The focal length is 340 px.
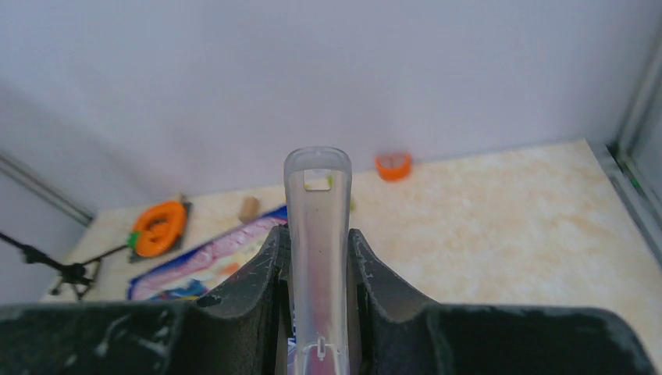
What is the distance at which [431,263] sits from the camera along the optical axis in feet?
1.67

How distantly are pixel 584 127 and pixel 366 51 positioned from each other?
383 millimetres

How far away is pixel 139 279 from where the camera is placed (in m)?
0.49

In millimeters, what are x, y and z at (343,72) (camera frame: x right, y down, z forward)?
(18, -181, 521)

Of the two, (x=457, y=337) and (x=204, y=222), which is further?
(x=204, y=222)

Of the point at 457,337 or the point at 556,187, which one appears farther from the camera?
the point at 556,187

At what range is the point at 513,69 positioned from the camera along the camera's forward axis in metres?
0.49

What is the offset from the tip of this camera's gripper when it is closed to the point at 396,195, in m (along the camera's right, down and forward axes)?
(0.121, -0.010, 0.463)

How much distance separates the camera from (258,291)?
0.08m

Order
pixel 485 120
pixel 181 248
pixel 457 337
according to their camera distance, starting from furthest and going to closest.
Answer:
pixel 181 248 > pixel 485 120 > pixel 457 337

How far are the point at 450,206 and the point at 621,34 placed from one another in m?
0.32

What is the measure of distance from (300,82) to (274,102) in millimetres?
63

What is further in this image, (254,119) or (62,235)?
(62,235)

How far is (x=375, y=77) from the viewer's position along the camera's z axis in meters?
0.52

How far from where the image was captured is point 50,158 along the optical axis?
748 mm

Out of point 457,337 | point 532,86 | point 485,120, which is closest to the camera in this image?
point 457,337

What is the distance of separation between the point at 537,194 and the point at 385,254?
0.26 meters

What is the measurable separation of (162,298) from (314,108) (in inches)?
14.34

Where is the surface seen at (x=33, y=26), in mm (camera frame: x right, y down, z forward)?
(-458, -251, 515)

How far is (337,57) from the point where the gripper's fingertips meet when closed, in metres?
0.42

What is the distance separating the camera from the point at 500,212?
525mm

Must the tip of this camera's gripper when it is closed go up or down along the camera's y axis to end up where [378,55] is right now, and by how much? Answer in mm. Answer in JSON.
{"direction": "up", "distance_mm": 217}

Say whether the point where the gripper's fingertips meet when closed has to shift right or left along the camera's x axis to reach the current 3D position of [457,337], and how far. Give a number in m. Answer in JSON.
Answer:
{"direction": "right", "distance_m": 0.016}

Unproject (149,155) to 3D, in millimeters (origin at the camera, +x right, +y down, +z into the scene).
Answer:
(-384, -72, 709)

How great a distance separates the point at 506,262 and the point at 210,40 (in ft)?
1.77

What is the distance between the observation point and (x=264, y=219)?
49.2 centimetres

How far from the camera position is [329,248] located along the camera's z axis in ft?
0.40
